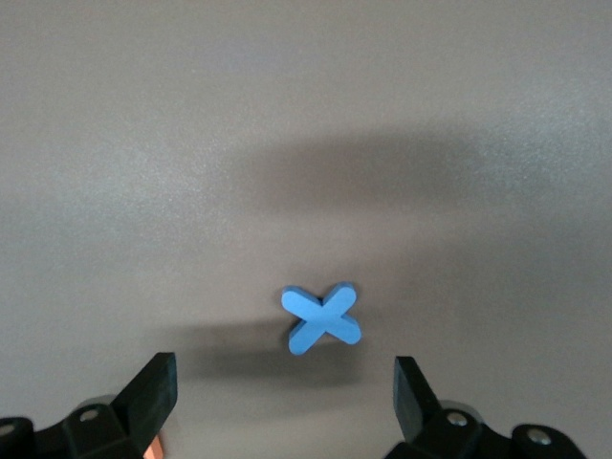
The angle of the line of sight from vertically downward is 7 deg.
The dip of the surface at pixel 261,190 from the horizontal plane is 0 deg.
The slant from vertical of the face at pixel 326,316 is 89 deg.
